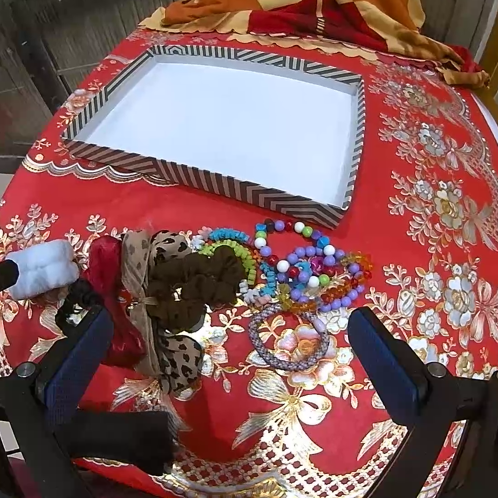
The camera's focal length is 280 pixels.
End to end, the brown scrunchie @ 204,279 spans about 7 cm.
The brown scrunchie @ 204,279 lies at a distance from the box @ 262,129 of about 19 cm.
Edge to edge, the brown scrunchie @ 204,279 spans 5 cm.
Comparing the striped tray with the box @ 262,129, the object at greater depth is the box.
